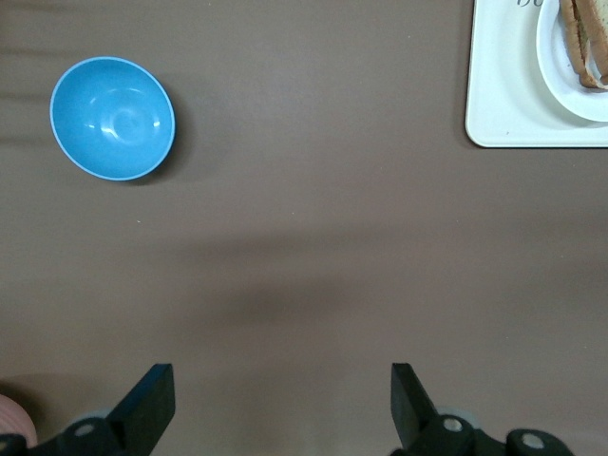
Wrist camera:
[INFO] sensor-to-bread @ x=581, y=43 distance: 0.464 meters
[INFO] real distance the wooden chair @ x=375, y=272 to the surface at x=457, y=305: not found
[INFO] true distance the surface at x=498, y=149 to the surface at x=104, y=412: 0.683 meters
